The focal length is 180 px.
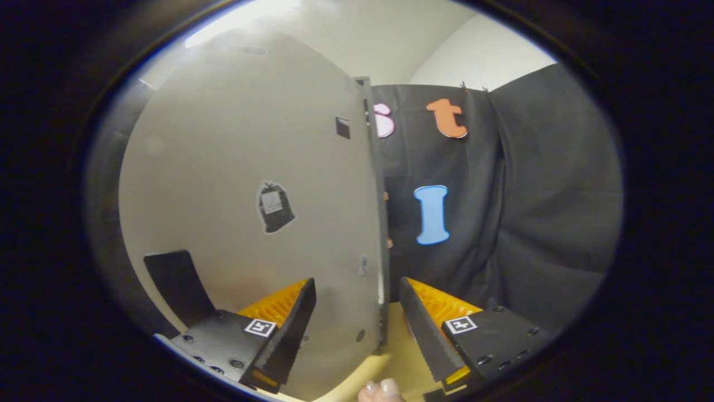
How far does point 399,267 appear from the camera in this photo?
86.1 cm

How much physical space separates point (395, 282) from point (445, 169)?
692 millimetres

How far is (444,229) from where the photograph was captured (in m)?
0.807

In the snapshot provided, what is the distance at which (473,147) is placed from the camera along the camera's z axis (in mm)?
745

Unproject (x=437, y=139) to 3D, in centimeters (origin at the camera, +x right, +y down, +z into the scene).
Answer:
(36.6, -38.3, 77.5)

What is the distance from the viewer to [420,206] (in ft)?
2.688

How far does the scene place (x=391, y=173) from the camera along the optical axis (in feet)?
2.721

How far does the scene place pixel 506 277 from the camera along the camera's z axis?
26.46 inches

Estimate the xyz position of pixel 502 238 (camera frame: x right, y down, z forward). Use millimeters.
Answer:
(742, 180, 738)

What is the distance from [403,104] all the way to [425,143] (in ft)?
0.915

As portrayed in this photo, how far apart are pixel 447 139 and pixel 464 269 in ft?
2.529

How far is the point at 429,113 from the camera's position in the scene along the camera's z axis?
30.19 inches

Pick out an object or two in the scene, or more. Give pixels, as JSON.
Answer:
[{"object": "shoe cabinet door", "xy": [245, 184]}, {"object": "black sticker", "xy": [274, 207]}]

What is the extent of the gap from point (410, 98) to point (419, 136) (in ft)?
0.880

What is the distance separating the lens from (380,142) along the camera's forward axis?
0.824 meters
